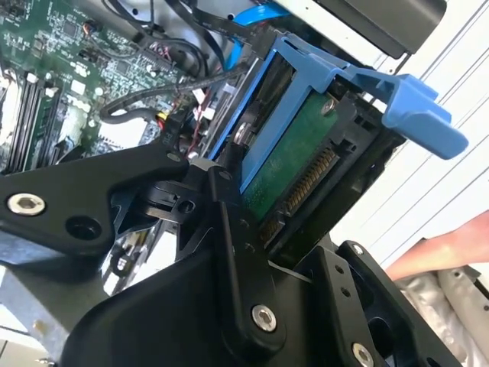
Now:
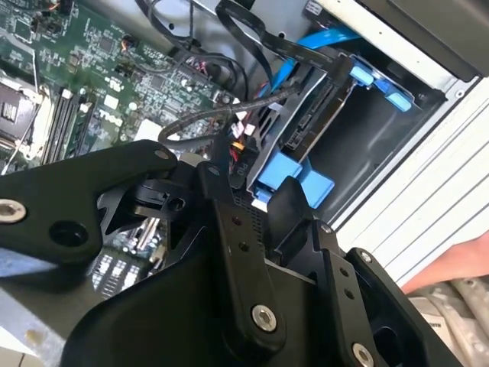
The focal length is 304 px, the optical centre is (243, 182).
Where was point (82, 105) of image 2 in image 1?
[47, 90]
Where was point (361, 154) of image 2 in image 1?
hidden
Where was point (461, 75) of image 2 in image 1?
[390, 51]
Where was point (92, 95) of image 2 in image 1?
[59, 81]
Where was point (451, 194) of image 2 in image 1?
[420, 183]
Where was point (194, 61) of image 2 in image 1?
[157, 46]
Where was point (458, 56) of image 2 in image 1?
[384, 32]
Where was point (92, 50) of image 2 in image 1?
[56, 34]
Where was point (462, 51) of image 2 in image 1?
[388, 28]
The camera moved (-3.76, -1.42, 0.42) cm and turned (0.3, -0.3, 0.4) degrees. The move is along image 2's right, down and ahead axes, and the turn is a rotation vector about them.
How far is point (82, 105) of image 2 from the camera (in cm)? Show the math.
Match in image 1: (47, 90)
Lens distortion: small
Corrected for the turn = (47, 90) rotated by (-0.3, 0.3, -0.4) degrees = (49, 93)
Parallax in x = 49 - 82 = -33 px
Pixels from centre = 49 - 243 = -194 px
Depth = (focal length · move right - pixels from centre · move ahead) / parallax = (304 · (-3.76) - (-194) · 0.42) / (-33) = (-1143.04 - (-81.48)) / (-33) = -1061.56 / (-33) = 32.2 cm
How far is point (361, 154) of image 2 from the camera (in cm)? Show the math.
Match in image 1: hidden, so can't triangulate
Depth by eye ≈ 23.7 cm
